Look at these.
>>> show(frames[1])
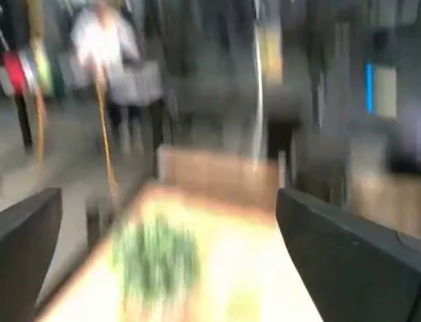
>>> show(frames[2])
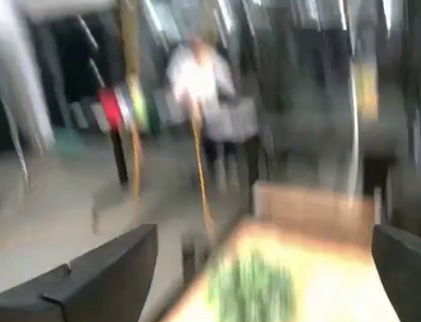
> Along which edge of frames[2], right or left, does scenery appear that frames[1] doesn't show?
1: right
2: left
2
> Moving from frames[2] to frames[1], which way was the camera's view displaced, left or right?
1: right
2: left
1
